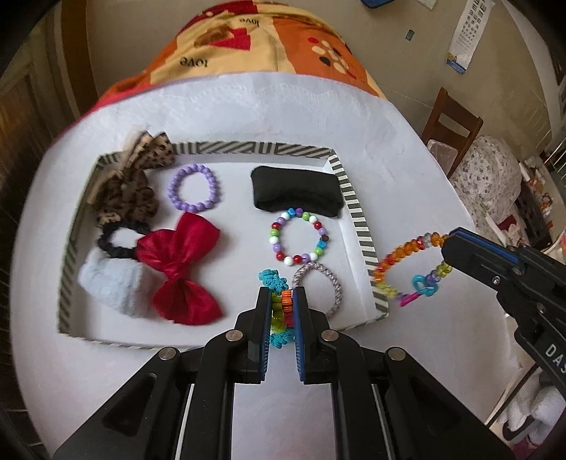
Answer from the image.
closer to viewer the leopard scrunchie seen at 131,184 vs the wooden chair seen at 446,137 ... The leopard scrunchie.
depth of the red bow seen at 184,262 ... 19 centimeters.
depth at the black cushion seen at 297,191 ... 25 centimeters.
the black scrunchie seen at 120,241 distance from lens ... 19 centimeters.
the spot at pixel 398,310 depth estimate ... 23 centimeters.
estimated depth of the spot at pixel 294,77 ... 31 centimeters.
